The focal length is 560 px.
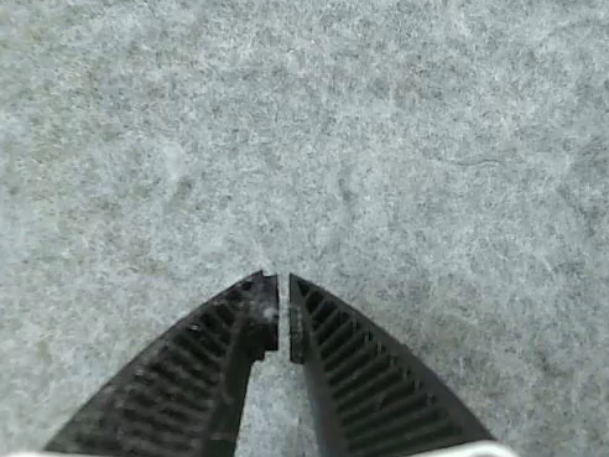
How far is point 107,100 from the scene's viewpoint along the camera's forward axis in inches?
6.11

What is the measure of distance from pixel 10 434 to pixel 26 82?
91mm

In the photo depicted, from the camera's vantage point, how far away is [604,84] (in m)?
0.17

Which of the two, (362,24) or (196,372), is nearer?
(196,372)

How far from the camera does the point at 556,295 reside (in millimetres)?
157

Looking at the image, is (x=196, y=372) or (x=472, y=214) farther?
(x=472, y=214)

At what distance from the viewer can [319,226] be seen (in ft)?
0.51

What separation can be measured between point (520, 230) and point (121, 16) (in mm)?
129

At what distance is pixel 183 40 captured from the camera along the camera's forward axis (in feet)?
0.53

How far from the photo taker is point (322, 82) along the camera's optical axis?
16.1 cm

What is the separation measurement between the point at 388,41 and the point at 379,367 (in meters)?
0.10

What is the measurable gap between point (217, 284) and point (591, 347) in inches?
4.12

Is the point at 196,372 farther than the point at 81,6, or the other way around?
the point at 81,6

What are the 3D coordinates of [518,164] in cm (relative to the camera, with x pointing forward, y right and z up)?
(16.2, 6.2, 1.9)

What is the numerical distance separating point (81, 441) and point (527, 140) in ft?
0.46

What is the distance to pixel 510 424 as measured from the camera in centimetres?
15.1

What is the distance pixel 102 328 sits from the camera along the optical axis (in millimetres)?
145

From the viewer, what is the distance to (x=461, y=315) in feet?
0.51

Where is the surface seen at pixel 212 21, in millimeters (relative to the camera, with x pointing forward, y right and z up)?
(162, -27, 60)

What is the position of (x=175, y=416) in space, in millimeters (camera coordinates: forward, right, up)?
(91, -20, -30)

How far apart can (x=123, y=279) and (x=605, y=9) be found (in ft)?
0.55
